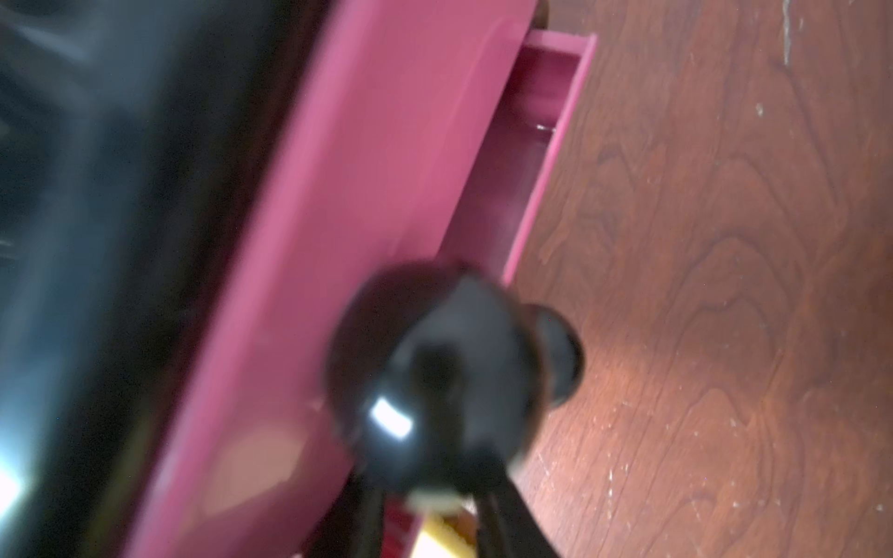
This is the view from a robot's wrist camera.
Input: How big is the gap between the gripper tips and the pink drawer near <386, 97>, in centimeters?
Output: about 8.9 cm
